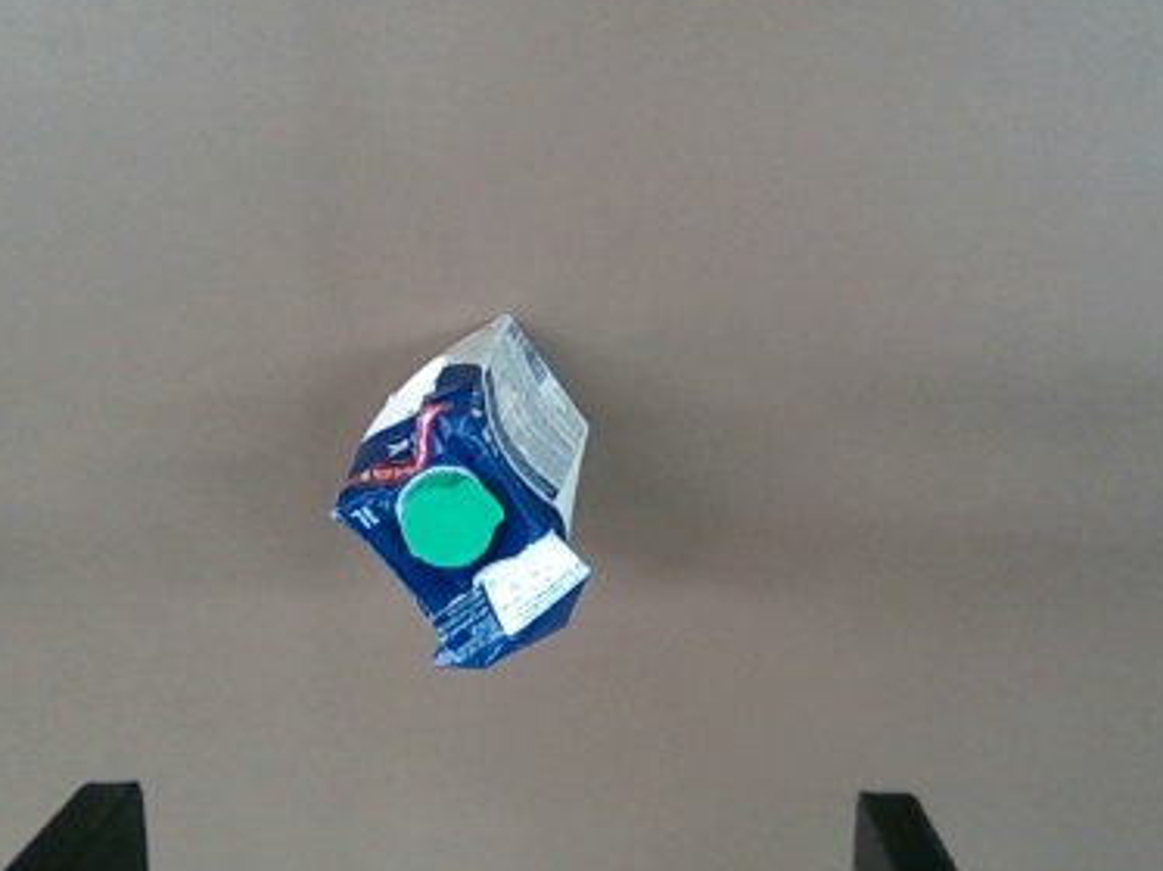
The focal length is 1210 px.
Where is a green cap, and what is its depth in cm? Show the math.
Pixel: (449, 517)
Edges: (410, 482), (480, 552)
Span in the image = √((480 - 410)² + (552 - 482)²) = 99 px
Physical span ≈ 3.3 cm
Distance from the camera = focal length · physical span / span in the image = 1210 · 3.3 / 99 = 40.3 cm
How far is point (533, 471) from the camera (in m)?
0.487
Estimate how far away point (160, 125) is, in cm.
55.4
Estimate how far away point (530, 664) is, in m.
0.619
